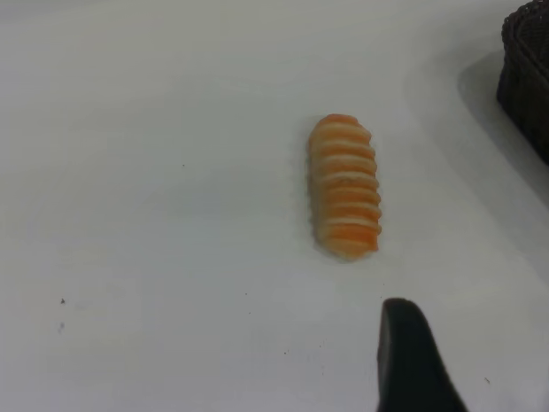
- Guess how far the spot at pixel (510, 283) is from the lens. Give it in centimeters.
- 52 cm
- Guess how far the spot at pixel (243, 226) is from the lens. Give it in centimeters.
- 51 cm
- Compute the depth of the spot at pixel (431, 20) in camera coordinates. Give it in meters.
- 0.66 m
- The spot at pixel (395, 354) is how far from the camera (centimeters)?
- 10 cm
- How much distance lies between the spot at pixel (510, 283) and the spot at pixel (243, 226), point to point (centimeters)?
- 26 cm
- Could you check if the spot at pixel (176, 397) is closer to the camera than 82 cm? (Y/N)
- Y
